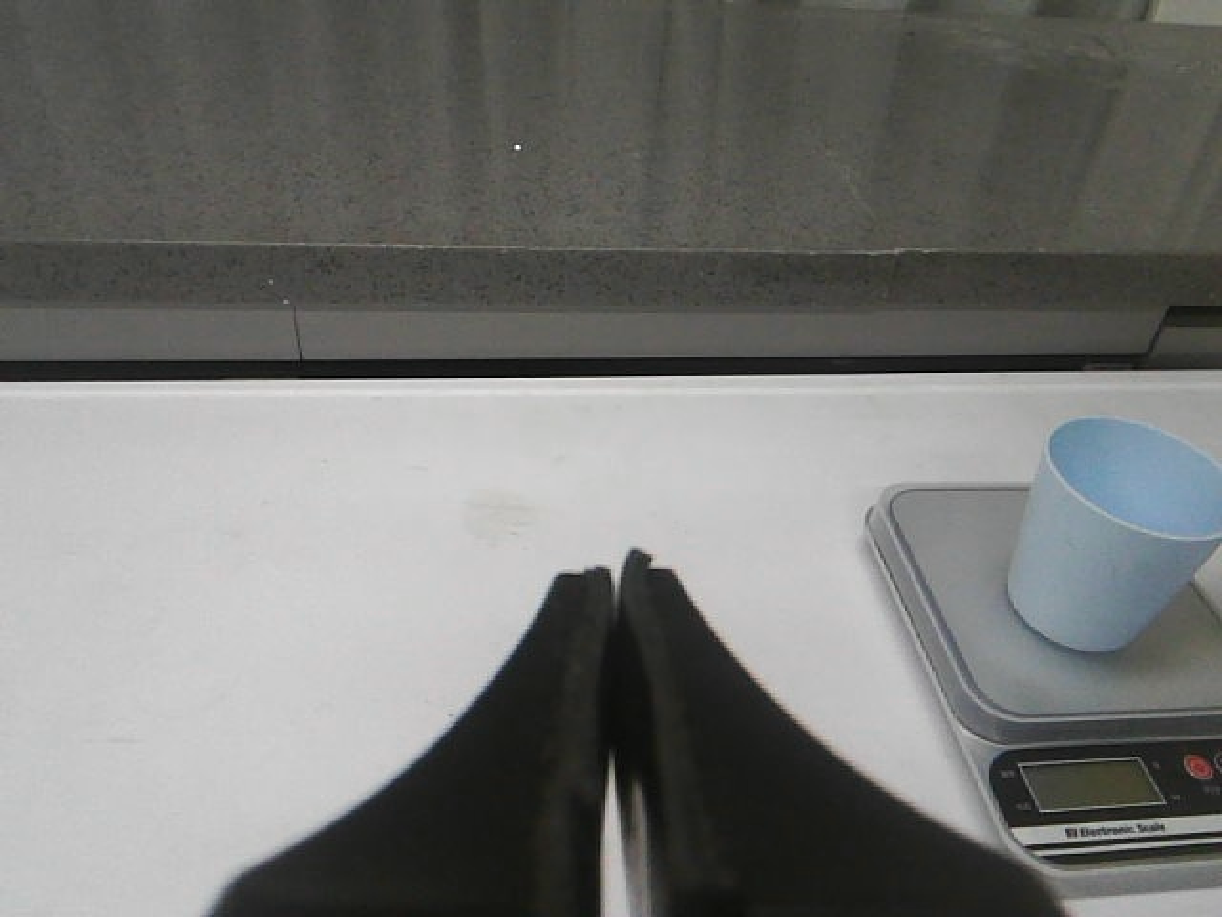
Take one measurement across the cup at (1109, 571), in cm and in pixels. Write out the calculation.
Real size ≈ 9.9 cm
Edges: (1089, 650), (1148, 427)
Size in the image = √((1148 - 1089)² + (650 - 427)²) = 231 px
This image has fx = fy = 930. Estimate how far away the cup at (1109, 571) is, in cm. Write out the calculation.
Depth = focal length · real size / size in the image = 930 · 9.9 / 231 = 39.9 cm
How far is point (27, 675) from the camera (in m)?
0.41
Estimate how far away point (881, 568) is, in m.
0.49
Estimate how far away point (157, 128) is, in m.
0.65
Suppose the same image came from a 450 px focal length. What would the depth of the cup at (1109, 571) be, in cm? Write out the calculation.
Depth = focal length · real size / size in the image = 450 · 9.9 / 231 = 19.3 cm
